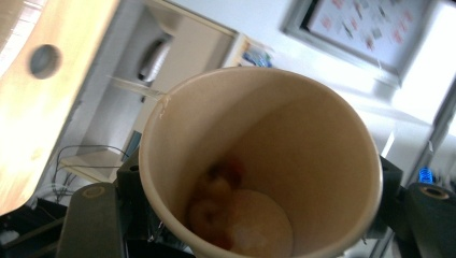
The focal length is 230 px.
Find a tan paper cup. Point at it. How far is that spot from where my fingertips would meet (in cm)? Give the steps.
Where the fingertips would meet: at (245, 142), depth ≈ 11.2 cm
Tan paper cup: at (258, 115), depth ≈ 11.6 cm
Ahead = object depth − fingertip depth = 11.6 − 11.2 = 0.4 cm
Right of the fingertips ≈ 0.7 cm
Down from the fingertips ≈ -1.3 cm
Straight-line distance = √(ahead² + right² + down²) = √(0.4² + 0.7² + (-1.3)²) = 1.5 cm
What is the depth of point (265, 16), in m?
1.384
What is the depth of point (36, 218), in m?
1.130
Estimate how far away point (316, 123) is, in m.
0.095
